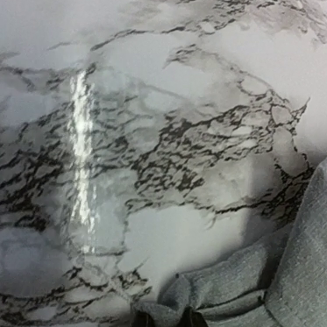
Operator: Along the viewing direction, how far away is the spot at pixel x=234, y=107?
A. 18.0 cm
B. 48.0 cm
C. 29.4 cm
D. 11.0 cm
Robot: D
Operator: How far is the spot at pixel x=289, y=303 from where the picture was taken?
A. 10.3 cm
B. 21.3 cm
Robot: A
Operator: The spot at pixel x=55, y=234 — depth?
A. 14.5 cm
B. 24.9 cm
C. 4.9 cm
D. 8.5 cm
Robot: D
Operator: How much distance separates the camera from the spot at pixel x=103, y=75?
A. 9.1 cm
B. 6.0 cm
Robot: A
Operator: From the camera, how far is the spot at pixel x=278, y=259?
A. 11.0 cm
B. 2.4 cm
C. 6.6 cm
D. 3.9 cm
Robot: A
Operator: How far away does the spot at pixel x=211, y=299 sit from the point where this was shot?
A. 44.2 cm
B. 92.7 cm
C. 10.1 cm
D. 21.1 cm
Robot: C
